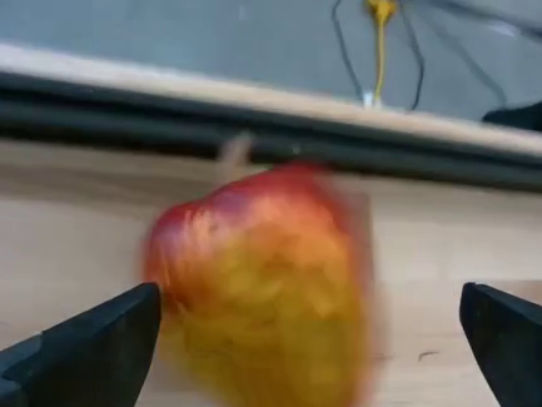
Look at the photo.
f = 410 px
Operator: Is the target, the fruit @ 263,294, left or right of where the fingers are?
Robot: left
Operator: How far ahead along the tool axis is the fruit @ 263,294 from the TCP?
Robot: 1.6 cm
